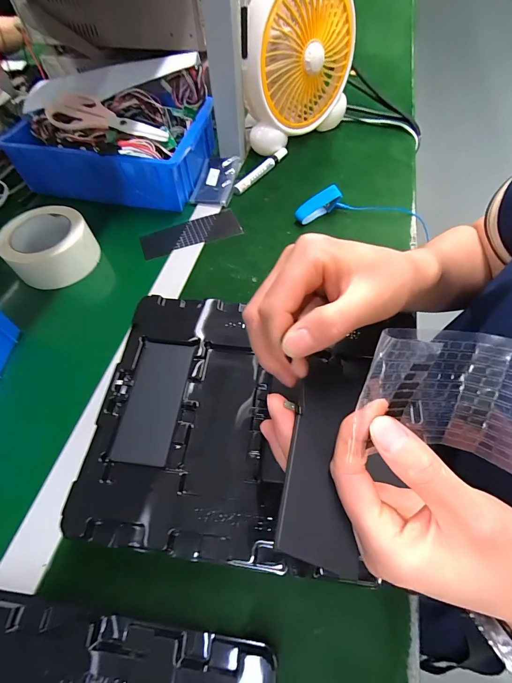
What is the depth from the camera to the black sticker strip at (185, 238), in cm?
48.7
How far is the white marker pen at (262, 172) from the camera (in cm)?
54.9
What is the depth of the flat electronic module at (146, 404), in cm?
28.4
